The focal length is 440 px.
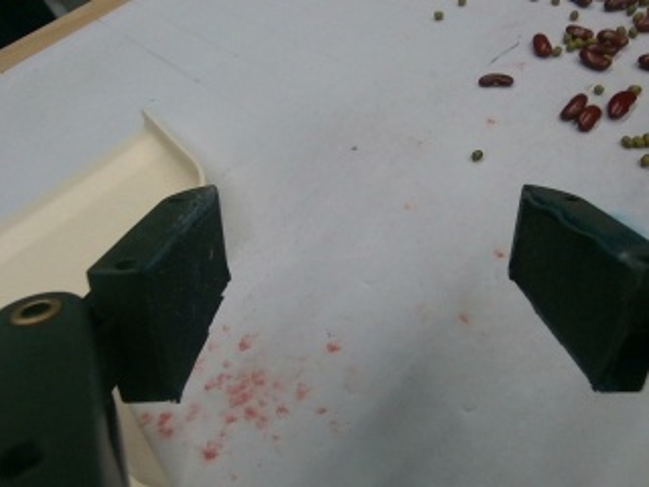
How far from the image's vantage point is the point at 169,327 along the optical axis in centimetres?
8.1

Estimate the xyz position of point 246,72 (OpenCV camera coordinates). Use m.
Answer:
(-0.046, -0.101, 0.263)

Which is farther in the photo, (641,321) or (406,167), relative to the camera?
(406,167)

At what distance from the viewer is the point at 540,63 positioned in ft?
0.692

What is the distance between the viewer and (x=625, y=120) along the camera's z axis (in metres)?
0.179

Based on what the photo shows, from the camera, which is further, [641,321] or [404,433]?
[404,433]

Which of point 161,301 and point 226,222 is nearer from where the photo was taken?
point 161,301

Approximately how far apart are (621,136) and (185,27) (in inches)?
11.05

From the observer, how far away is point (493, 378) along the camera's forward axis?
0.134 m

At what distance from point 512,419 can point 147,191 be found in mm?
185

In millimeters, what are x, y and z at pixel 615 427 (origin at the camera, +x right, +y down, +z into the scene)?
(82, 52, 119)

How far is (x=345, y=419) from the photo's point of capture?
0.137 m

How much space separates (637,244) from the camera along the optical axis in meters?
0.075

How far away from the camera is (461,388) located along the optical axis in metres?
0.135

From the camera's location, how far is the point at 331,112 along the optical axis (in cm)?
22.5

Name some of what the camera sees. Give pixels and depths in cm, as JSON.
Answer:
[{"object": "dustpan", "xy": [41, 232], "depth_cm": 21.8}]

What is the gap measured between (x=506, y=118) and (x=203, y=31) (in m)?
0.215

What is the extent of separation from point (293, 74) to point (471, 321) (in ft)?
0.576
